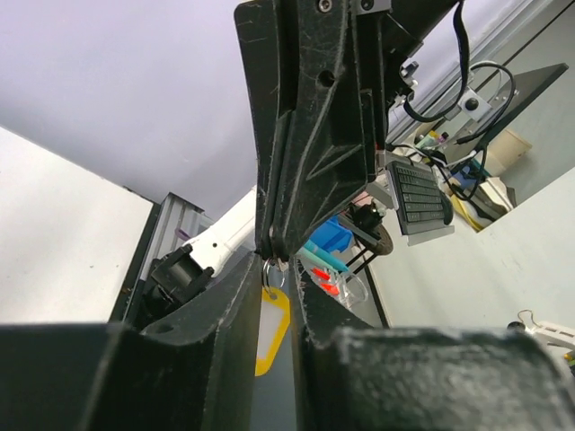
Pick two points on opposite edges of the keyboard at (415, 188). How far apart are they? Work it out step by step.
Real span ≈ 14.8 cm
Endpoints: (409, 164), (426, 230)
Apparent span = √((426 - 409)² + (230 - 164)²) = 68 px
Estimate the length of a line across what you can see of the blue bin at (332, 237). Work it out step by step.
Real span ≈ 9.6 cm
Endpoints: (321, 247), (343, 228)
Apparent span = √((343 - 321)² + (247 - 228)²) = 29 px
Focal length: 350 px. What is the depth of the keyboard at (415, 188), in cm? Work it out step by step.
Depth = focal length · real span / apparent span = 350 · 14.8 / 68 = 76.2 cm
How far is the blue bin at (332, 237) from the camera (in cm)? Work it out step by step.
Depth = focal length · real span / apparent span = 350 · 9.6 / 29 = 115.9 cm
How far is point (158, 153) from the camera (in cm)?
74.5
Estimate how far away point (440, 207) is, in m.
0.906
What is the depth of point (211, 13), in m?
0.593
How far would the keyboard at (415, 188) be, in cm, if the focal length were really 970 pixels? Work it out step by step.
Depth = focal length · real span / apparent span = 970 · 14.8 / 68 = 211.1 cm
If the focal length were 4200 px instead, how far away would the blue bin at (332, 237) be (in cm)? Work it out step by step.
Depth = focal length · real span / apparent span = 4200 · 9.6 / 29 = 1390.3 cm
